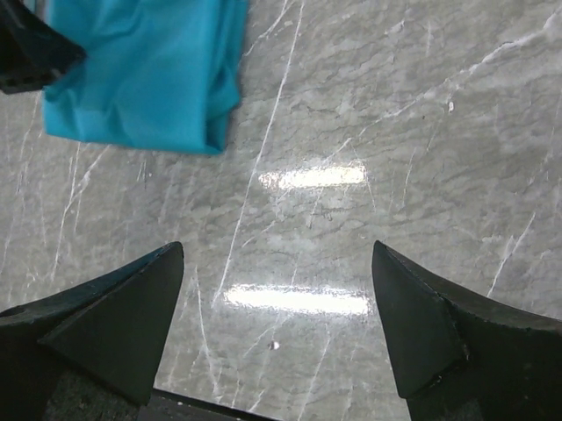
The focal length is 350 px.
end effector tip to the teal cloth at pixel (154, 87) distance ... 28 centimeters
